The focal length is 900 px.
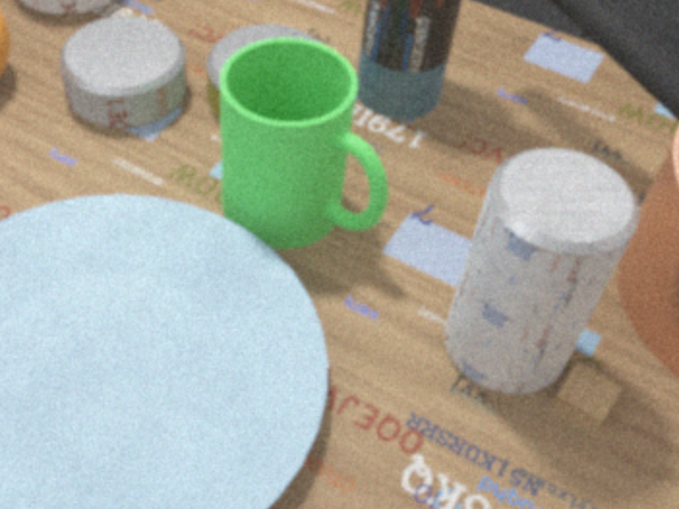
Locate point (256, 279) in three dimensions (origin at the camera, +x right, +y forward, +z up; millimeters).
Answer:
(-48, 506, -14)

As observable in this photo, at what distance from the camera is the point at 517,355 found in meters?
0.46

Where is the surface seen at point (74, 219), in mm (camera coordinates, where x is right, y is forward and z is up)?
(-157, 521, 21)

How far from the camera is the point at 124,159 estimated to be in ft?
1.89

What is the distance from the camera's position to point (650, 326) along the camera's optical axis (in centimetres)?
51.0

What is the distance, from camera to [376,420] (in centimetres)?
47.1

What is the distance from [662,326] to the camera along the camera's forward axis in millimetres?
501

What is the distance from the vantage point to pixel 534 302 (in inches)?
16.77

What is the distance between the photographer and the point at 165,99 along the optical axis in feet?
1.94

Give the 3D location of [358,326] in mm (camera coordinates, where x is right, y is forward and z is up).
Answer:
(10, 509, -40)

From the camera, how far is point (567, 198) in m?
0.41

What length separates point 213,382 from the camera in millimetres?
471
